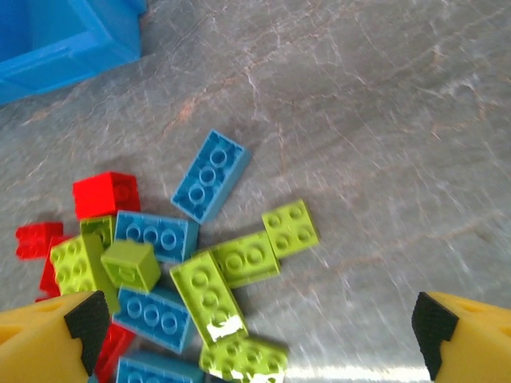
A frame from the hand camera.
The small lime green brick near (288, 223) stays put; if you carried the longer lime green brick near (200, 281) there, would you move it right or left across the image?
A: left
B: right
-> B
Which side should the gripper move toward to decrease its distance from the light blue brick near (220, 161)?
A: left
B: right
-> A
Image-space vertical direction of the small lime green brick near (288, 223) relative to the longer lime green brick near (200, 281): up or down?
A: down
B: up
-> B
